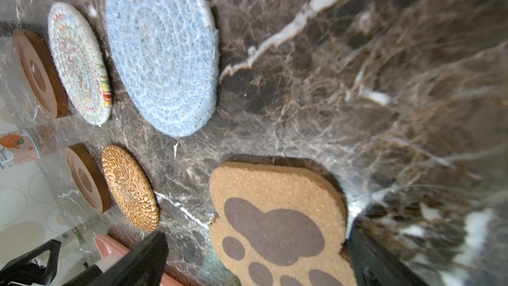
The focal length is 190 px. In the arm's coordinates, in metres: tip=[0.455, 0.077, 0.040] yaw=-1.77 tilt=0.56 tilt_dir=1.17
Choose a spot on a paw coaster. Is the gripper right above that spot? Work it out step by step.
Paw coaster: at (280, 222)
Spot straight below the gripper: (274, 214)
Error right in the picture ≈ 0.004 m
Error up in the picture ≈ -0.003 m
Picture right, in the arm's axes = (cos(yaw), sin(yaw)) = (cos(-1.77), sin(-1.77)) = (-0.198, -0.980)
Picture up, in the arm's axes = (-sin(yaw), cos(yaw)) = (0.980, -0.198)
Move = error right × picture right + error up × picture up = 0.004 × (-0.198, -0.980) + (-0.003) × (0.980, -0.198) = (-0.004, -0.003) m
Goal = tip + move = (0.455, 0.077) + (-0.004, -0.003) = (0.451, 0.074) m
Length of the move = √((-0.004)² + (-0.003)²) = 0.005 m
Lined up (within 0.02 m)? 0.005 < 0.02, so yes
